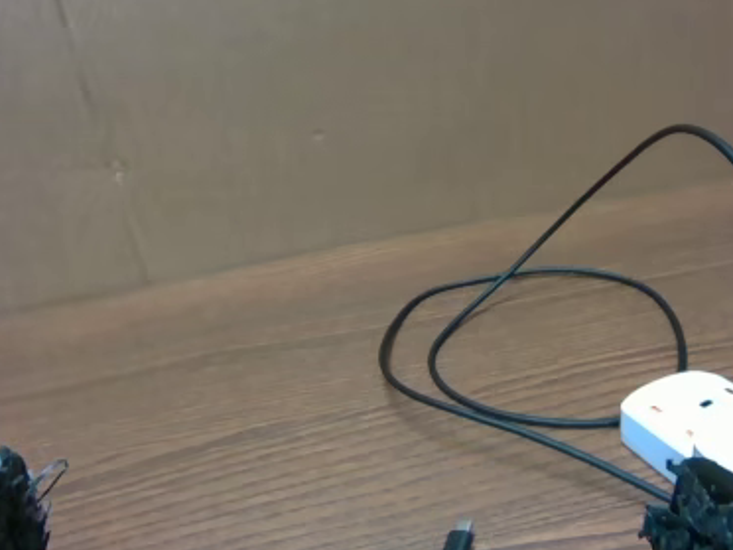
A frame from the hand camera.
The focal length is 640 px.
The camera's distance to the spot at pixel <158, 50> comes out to 21.8 inches.
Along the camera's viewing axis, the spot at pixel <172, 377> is 18.8 inches out.
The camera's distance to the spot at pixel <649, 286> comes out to 18.4 inches.
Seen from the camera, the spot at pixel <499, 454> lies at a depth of 13.9 inches.
